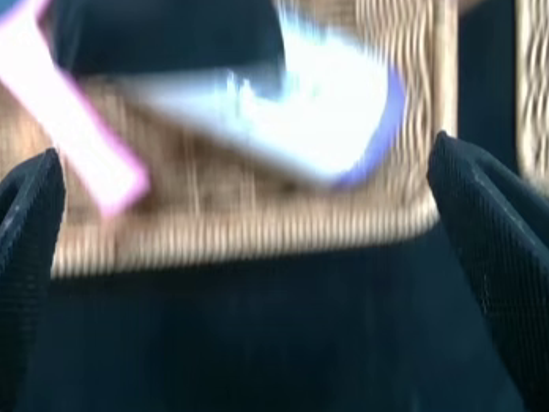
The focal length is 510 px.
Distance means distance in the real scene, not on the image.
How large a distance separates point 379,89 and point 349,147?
2.4 cm

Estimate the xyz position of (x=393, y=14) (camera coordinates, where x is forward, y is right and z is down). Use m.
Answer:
(0.234, 0.053, -0.086)

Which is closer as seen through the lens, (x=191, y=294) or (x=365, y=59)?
(x=365, y=59)

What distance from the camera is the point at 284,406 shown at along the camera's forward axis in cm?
27.3

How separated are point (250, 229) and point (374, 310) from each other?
113mm

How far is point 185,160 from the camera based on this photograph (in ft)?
0.802

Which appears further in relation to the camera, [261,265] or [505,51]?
[505,51]

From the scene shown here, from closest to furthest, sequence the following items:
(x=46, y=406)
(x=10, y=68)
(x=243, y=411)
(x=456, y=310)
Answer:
(x=10, y=68) < (x=46, y=406) < (x=243, y=411) < (x=456, y=310)

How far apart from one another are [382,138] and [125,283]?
13.8 cm

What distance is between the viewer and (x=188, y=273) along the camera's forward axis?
252 millimetres

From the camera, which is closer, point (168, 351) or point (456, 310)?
point (168, 351)

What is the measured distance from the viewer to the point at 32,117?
0.720ft

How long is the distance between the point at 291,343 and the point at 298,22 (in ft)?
0.531

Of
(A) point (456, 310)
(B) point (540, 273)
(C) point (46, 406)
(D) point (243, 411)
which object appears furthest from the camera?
(A) point (456, 310)

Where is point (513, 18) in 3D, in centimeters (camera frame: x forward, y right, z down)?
(29.1, 12.9, -10.3)

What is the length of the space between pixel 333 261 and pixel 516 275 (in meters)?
0.179

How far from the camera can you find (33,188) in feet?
0.309

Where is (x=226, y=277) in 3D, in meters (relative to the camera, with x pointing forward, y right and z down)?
(0.258, -0.025, 0.035)

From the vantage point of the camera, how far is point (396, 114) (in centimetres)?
20.0

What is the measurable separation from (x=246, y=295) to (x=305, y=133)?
0.343ft

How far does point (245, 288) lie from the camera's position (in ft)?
0.859

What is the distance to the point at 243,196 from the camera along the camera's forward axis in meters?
0.256

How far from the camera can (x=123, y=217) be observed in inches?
9.29
